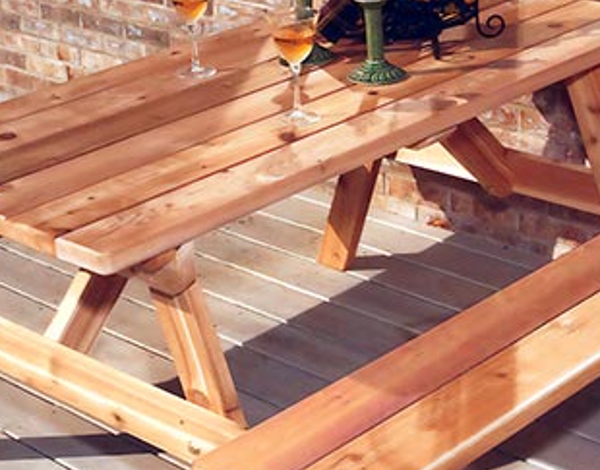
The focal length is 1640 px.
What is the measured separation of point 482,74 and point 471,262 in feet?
3.40

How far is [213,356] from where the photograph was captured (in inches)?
116

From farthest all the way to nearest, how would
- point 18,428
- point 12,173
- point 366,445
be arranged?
point 18,428, point 12,173, point 366,445

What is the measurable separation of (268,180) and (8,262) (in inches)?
73.6

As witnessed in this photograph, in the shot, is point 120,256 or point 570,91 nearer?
point 120,256

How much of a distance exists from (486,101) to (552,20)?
56cm

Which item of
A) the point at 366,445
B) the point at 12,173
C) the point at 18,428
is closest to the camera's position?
the point at 366,445

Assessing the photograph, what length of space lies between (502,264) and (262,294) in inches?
24.7

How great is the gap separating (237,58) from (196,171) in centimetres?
71

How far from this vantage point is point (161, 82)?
3.46 m

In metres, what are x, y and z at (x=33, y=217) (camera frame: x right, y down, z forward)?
(-0.45, -0.03, 2.78)

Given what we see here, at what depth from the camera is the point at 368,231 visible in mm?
4476

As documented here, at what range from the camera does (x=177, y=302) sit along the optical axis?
2.94m

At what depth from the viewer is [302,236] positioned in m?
4.50

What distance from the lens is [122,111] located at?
3.30 metres

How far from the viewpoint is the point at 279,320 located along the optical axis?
403 centimetres

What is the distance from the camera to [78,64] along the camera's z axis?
5.40m

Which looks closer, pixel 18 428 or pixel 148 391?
pixel 148 391

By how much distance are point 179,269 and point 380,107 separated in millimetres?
539

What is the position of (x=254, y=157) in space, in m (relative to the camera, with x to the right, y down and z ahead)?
(-0.08, -0.14, 2.97)

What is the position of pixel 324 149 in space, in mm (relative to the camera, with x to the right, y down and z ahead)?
(44, -154, 2961)

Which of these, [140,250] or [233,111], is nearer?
[140,250]
